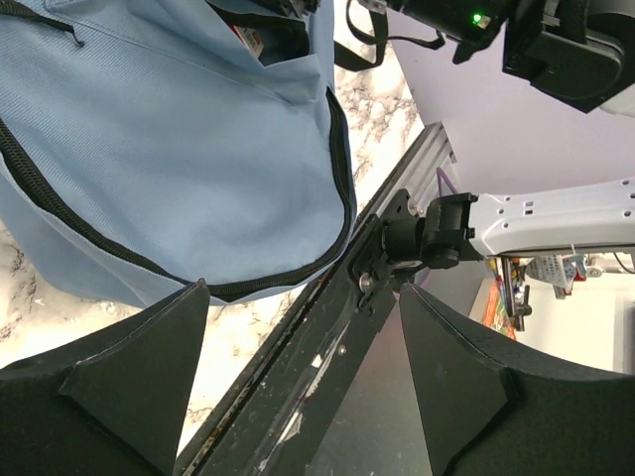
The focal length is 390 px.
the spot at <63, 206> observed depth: 196 millimeters
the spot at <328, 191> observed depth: 384 millimeters
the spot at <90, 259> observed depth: 241 millimeters
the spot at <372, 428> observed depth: 535 millimeters
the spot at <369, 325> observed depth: 545 millimeters
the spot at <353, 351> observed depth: 517 millimeters
